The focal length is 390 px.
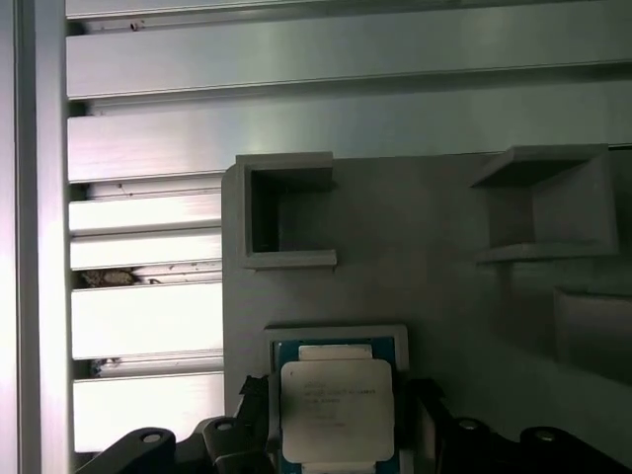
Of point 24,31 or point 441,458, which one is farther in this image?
point 24,31

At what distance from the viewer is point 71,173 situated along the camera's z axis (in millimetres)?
178

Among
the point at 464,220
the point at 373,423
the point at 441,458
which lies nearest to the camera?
the point at 441,458

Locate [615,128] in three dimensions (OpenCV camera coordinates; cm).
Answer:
(13.7, -5.2, 17.6)

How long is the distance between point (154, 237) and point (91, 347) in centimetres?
5.6

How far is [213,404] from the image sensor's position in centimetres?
16.9

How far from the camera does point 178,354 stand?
172 millimetres

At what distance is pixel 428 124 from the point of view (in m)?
0.177

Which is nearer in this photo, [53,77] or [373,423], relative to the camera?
[373,423]

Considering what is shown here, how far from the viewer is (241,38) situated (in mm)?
181

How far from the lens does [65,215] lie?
0.177 metres

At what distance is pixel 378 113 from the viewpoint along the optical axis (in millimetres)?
178

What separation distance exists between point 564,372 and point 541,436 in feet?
0.266

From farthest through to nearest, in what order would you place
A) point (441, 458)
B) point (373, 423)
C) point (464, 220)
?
point (464, 220)
point (373, 423)
point (441, 458)

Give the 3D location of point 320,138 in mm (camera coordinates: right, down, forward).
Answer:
(2, -47, 177)

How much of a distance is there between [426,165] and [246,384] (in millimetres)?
117

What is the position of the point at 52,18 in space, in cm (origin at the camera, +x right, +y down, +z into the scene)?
(-12.5, -10.7, 18.4)

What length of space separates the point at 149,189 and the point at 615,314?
7.59 inches

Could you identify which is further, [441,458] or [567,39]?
[567,39]

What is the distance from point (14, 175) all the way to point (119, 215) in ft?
0.176

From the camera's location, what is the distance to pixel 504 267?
166mm

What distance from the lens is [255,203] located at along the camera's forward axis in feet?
0.445

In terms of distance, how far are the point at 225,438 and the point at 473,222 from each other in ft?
0.420
